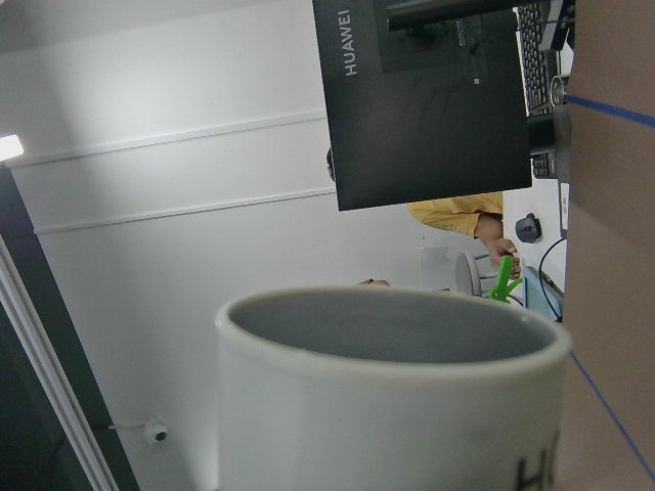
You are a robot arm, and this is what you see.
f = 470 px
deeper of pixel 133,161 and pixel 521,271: pixel 133,161
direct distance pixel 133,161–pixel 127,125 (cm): 20
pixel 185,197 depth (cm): 277
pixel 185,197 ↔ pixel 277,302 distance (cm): 275
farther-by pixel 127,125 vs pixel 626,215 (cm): 207
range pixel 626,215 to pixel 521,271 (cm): 82
